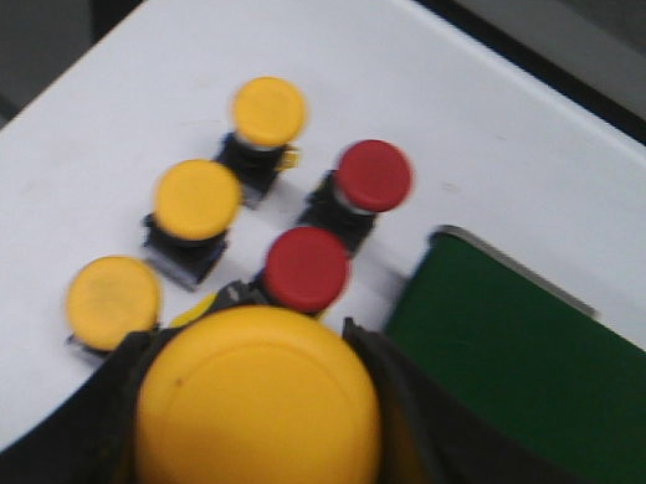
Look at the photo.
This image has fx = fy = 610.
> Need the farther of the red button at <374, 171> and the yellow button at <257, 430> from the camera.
the red button
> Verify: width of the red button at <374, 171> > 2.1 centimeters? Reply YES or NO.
YES
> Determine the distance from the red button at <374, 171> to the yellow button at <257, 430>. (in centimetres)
~20.8 centimeters
